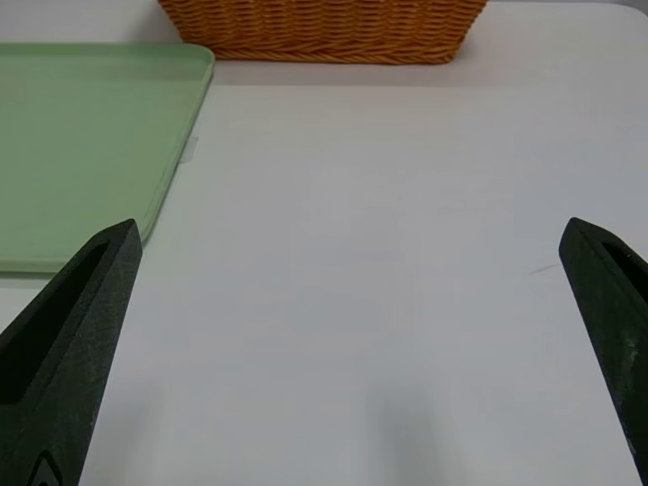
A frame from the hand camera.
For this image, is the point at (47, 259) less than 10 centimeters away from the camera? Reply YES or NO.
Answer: NO
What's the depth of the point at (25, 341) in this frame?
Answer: 8.2 centimeters
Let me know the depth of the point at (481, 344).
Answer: 23.7 centimeters
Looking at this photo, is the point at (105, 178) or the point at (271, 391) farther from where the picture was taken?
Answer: The point at (105, 178)
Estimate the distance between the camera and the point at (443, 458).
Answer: 19.7 centimeters
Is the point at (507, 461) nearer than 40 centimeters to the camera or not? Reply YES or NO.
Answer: YES
